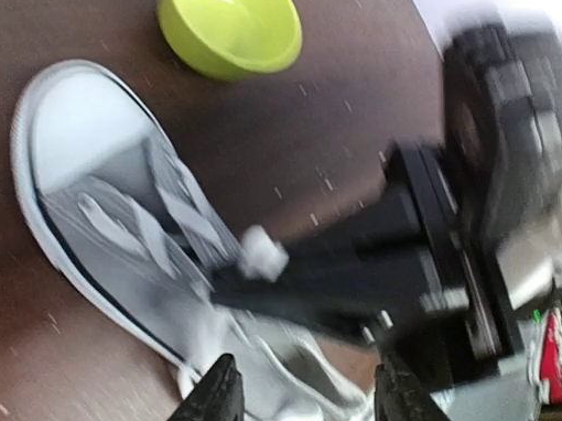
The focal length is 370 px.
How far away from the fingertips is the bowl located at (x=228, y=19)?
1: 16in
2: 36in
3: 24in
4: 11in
4
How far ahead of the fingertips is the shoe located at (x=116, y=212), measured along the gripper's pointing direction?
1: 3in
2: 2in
1
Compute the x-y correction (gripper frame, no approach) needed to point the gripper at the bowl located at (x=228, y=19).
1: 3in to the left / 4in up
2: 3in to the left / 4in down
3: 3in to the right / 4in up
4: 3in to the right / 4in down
1
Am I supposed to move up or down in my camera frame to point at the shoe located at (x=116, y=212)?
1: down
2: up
2
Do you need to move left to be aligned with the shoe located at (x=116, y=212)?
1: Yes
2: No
1
